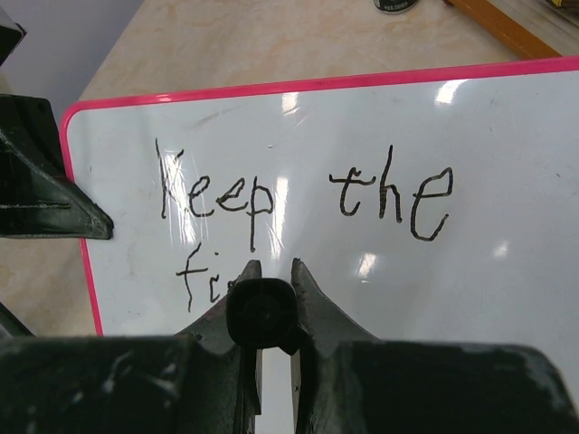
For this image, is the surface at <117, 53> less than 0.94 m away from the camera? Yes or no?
Yes.
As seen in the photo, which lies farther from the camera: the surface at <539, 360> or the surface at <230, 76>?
surface at <230, 76>
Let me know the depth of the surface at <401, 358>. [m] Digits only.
0.03
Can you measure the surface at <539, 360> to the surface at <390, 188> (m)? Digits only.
0.16
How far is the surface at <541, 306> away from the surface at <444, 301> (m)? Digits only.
0.04
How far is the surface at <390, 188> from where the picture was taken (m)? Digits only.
0.18
